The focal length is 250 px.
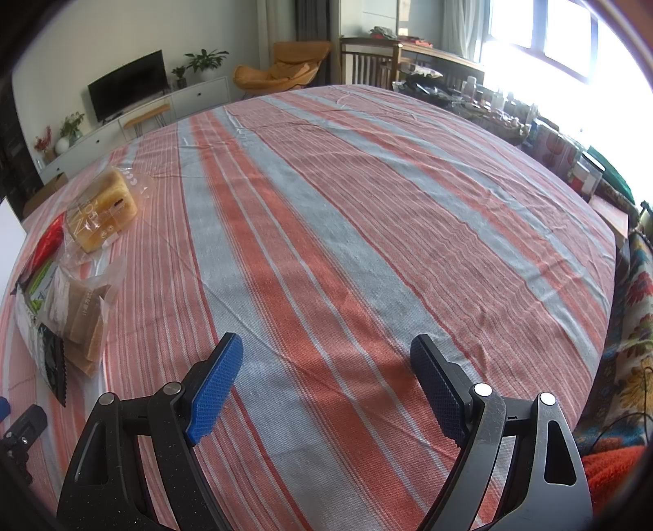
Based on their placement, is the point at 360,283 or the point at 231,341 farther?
the point at 360,283

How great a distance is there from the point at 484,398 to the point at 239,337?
0.10 meters

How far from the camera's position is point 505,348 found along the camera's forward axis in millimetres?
111

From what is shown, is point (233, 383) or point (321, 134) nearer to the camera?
point (233, 383)

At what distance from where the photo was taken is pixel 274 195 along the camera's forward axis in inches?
7.87

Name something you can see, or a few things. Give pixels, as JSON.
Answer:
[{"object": "loaf", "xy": [102, 208]}]

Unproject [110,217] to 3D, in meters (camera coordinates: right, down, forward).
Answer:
(-0.181, -0.045, 0.154)

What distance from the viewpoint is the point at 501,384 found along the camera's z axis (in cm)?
9.9

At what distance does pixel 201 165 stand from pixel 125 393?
0.809 feet

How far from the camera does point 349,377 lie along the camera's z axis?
109mm

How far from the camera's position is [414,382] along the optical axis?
4.15 inches

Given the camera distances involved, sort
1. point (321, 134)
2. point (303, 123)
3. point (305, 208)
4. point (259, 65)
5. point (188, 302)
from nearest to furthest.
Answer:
point (188, 302)
point (305, 208)
point (321, 134)
point (303, 123)
point (259, 65)

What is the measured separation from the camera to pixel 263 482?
0.08 metres

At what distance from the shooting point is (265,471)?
3.17 inches

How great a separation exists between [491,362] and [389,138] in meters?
0.28

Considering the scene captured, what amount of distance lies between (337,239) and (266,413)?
0.12 metres

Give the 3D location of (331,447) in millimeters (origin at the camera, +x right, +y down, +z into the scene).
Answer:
(4, 75, 88)

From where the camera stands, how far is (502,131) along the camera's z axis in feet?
1.44
